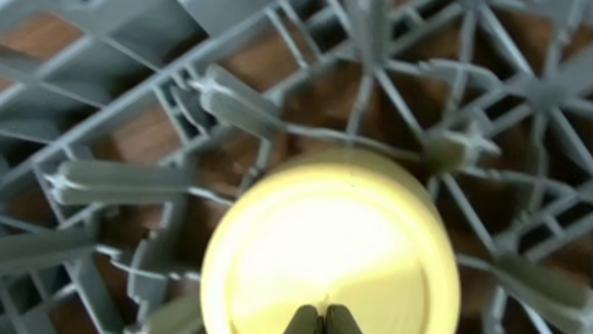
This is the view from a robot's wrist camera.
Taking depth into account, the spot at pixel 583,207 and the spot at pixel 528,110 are 4.6cm apart.
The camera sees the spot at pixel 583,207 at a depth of 18.7cm.
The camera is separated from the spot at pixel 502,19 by 20.0cm.
